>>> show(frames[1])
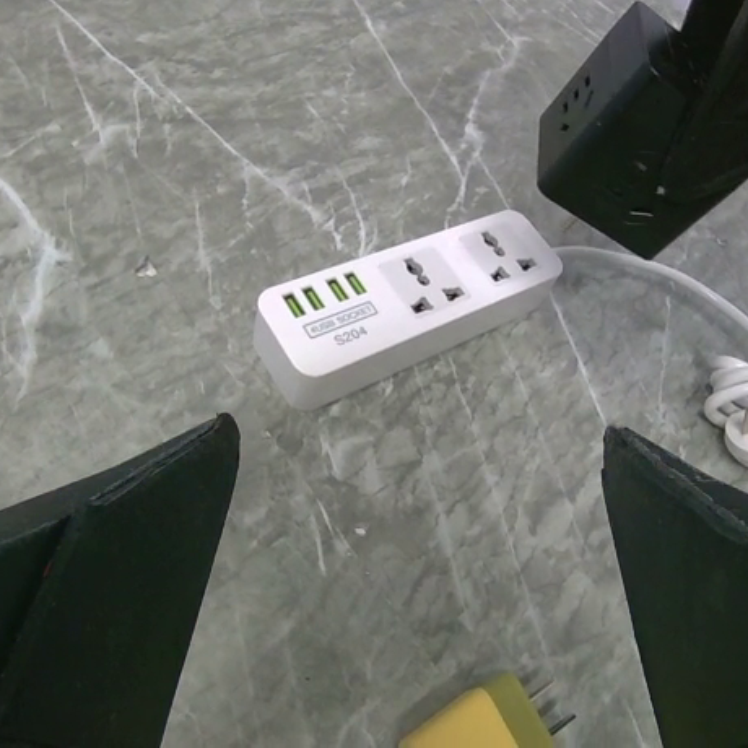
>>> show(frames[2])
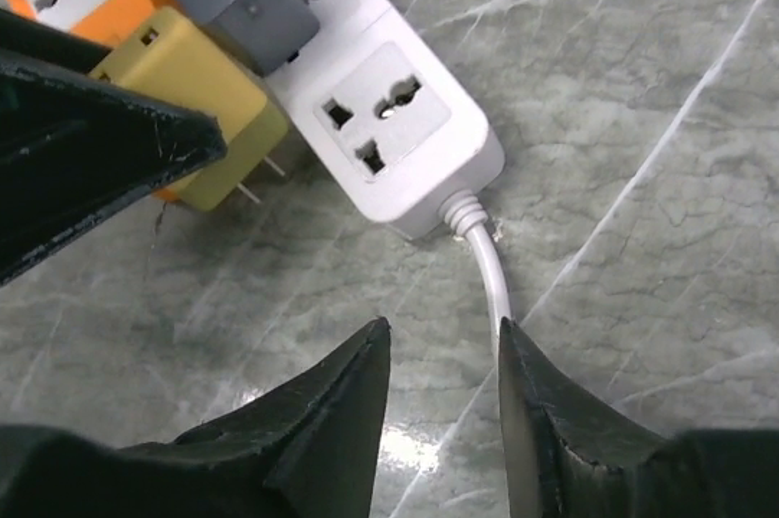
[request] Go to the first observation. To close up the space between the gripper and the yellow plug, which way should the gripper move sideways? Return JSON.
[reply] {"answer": "right"}
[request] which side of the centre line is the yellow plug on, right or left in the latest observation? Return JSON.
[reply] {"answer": "left"}
